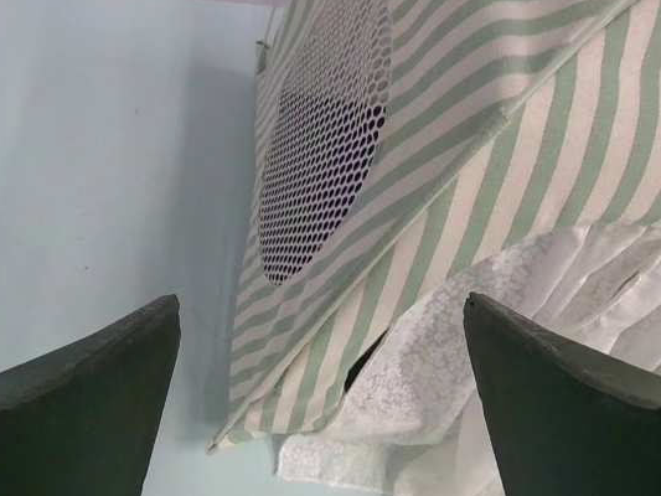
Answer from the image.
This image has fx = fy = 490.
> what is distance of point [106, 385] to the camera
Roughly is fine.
98 millimeters
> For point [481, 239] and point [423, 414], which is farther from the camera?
Point [423, 414]
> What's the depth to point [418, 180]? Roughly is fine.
180 millimeters
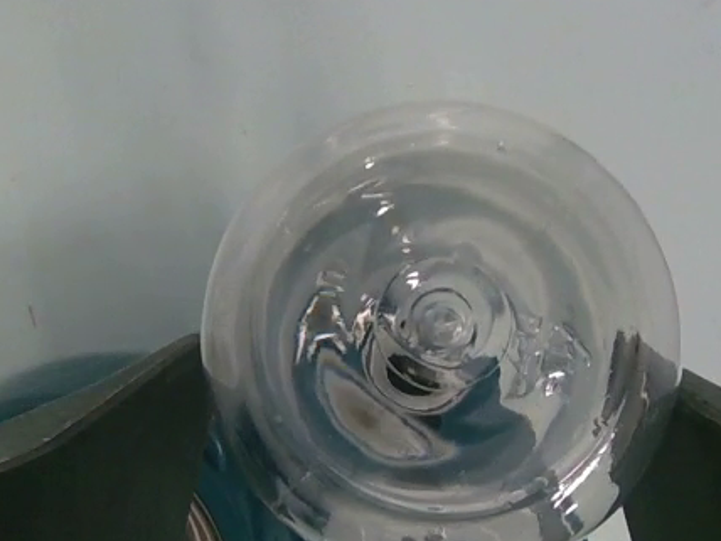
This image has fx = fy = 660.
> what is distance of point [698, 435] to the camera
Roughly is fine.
93 millimeters
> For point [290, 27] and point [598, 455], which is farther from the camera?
Point [290, 27]
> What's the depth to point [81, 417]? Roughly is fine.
99 millimeters
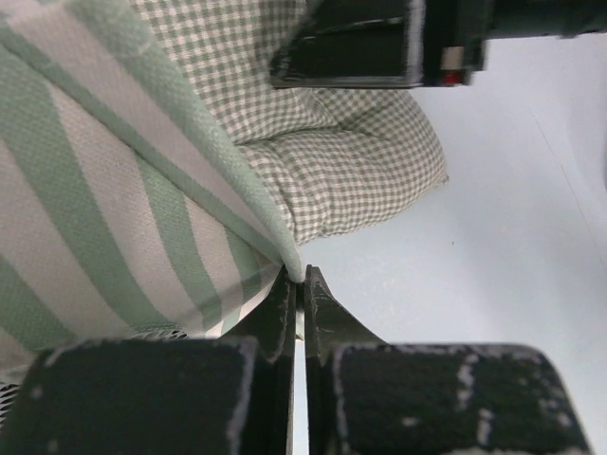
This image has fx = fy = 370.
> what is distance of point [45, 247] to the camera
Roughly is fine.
145 millimeters
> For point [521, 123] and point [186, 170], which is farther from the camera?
Point [521, 123]
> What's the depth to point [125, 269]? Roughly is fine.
161 millimeters
